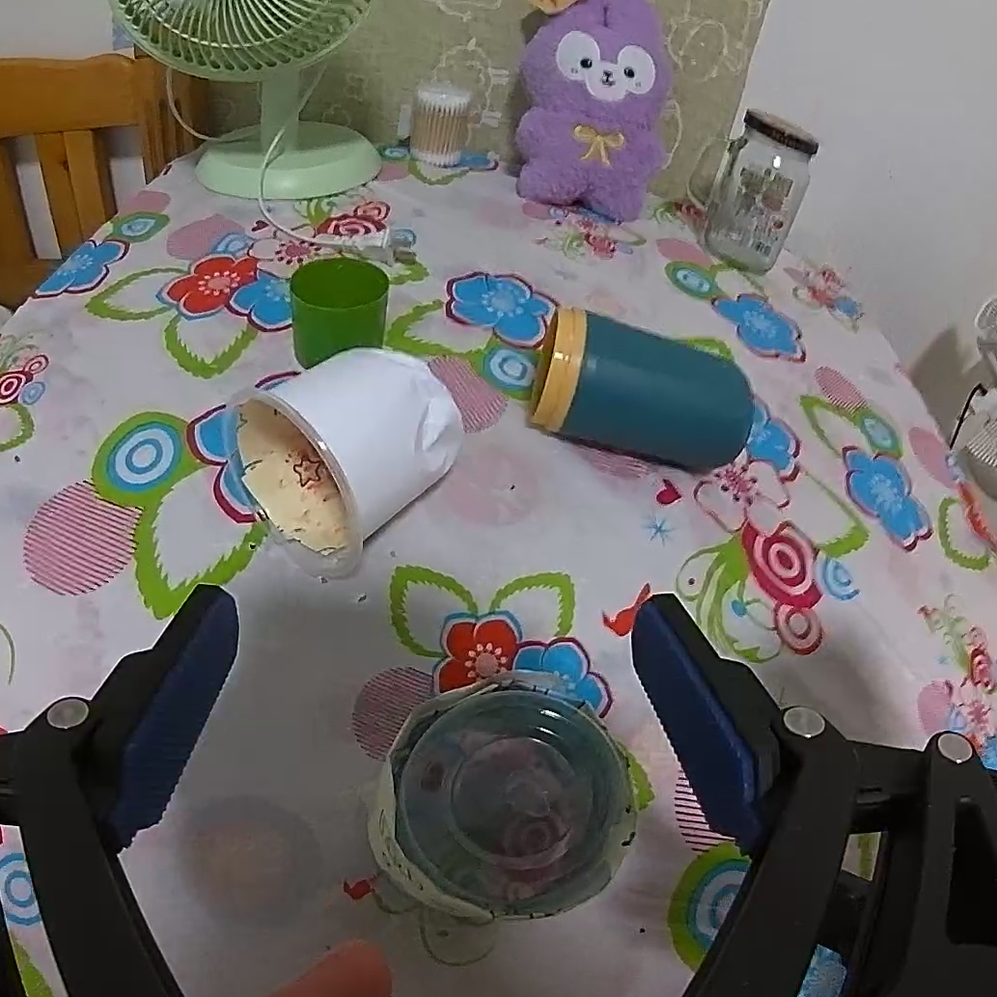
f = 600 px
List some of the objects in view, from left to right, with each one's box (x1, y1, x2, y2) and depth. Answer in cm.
- white paper cup: [234, 347, 463, 578], 20.9 cm
- green plastic cup: [291, 257, 389, 368], 31.6 cm
- cotton swab container: [409, 82, 471, 167], 52.4 cm
- teal cylindrical container: [530, 307, 753, 471], 26.2 cm
- clear glass jar: [705, 110, 819, 273], 43.0 cm

